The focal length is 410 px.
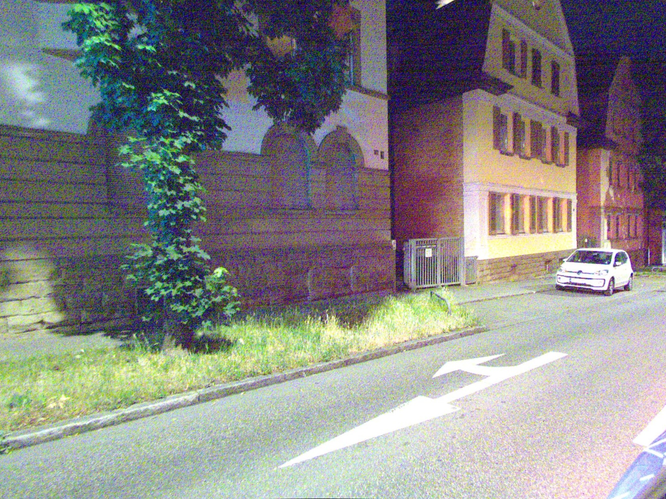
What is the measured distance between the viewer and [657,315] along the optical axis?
9227mm

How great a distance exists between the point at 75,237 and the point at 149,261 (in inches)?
107

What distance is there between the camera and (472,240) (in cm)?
1499

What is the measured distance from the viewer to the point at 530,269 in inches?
680

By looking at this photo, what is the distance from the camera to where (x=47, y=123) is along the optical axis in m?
6.27

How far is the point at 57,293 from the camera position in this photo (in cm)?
633

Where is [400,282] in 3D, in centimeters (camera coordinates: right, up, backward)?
(226, -104, -1386)

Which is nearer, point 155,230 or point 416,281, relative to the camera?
point 155,230

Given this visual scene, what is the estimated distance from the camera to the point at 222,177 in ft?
26.7

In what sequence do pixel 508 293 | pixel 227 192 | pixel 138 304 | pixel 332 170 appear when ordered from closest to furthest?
pixel 138 304 < pixel 227 192 < pixel 332 170 < pixel 508 293

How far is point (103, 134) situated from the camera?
6.81 metres

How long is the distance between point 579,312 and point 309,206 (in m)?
6.74

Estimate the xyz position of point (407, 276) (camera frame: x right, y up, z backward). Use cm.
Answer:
(231, -81, -1295)

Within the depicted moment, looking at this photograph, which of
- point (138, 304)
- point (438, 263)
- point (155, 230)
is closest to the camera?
point (155, 230)

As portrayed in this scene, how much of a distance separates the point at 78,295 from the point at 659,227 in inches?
1599

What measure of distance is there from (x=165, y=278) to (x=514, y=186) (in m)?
14.8

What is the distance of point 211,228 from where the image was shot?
26.3 ft

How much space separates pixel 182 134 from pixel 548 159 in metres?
17.6

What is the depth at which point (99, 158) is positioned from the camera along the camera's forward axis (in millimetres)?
6716

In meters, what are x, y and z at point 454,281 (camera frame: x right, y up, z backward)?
(4.02, -1.01, -13.73)

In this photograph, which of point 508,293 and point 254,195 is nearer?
point 254,195

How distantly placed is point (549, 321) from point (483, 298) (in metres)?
2.91

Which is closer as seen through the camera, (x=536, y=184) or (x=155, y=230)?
(x=155, y=230)
